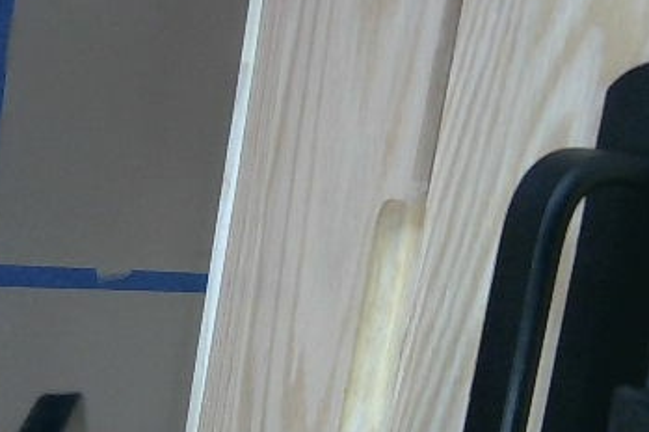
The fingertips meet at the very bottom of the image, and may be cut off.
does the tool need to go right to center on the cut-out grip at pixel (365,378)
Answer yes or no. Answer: yes
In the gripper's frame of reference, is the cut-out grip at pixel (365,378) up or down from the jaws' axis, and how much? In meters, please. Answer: 0.045 m down
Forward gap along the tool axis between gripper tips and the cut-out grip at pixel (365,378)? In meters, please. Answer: around 0.123 m
